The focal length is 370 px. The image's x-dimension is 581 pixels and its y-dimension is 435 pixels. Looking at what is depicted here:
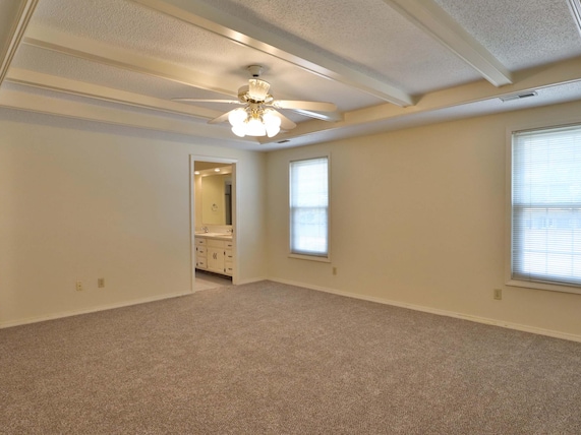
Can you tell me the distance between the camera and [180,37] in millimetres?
2539

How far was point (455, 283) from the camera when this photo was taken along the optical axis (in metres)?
4.24

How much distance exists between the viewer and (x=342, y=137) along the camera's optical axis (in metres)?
5.20

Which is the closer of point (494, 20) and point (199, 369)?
point (494, 20)

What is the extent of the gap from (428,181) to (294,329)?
2.36 metres

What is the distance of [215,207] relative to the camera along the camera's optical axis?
26.8ft

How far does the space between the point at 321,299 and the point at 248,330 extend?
5.02ft

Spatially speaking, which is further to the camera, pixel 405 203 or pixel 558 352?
pixel 405 203

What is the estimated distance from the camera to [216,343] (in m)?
3.51

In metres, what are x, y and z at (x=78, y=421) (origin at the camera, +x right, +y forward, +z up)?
(-1.27, 2.27, -1.23)

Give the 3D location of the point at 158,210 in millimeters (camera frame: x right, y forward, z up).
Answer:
(-1866, 5295, 94)

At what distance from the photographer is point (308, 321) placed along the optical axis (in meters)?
4.11

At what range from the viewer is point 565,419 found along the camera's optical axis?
2181 millimetres

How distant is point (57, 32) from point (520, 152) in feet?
13.5

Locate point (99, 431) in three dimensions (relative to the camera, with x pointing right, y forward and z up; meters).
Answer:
(-1.10, 2.16, -1.23)

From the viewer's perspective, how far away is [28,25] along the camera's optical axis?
7.50ft

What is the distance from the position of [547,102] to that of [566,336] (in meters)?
2.24

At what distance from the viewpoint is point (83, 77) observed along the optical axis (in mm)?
3324

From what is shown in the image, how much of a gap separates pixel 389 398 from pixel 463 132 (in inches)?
119

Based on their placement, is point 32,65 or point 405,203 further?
point 405,203

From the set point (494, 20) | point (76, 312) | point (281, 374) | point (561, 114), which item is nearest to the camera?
point (494, 20)

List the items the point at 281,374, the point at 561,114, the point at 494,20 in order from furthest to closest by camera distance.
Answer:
the point at 561,114, the point at 281,374, the point at 494,20

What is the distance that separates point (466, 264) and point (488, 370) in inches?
61.1
